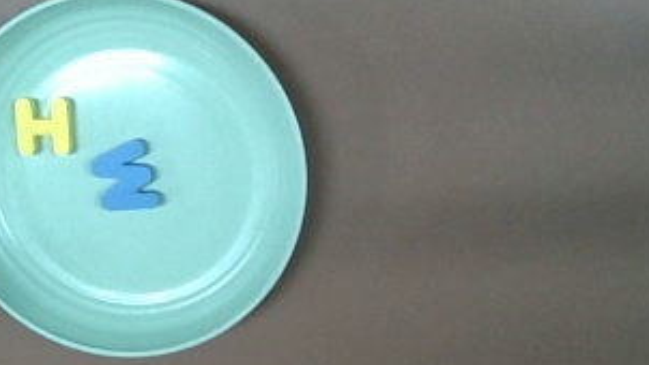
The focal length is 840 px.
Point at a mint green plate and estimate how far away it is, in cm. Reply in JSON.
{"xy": [136, 258], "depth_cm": 47.1}
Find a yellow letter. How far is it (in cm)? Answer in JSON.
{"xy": [31, 125], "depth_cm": 45.6}
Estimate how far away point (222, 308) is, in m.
0.46
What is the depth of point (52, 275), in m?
0.47
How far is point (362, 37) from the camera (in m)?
0.44
